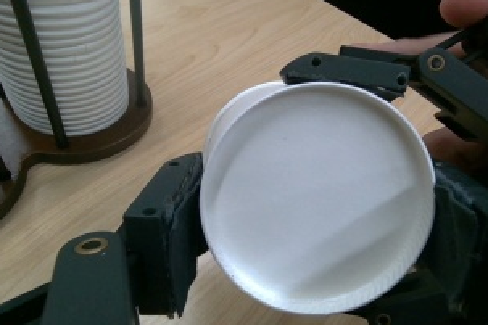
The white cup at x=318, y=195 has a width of 2.3 in.
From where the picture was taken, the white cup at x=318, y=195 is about 3.4 in away.
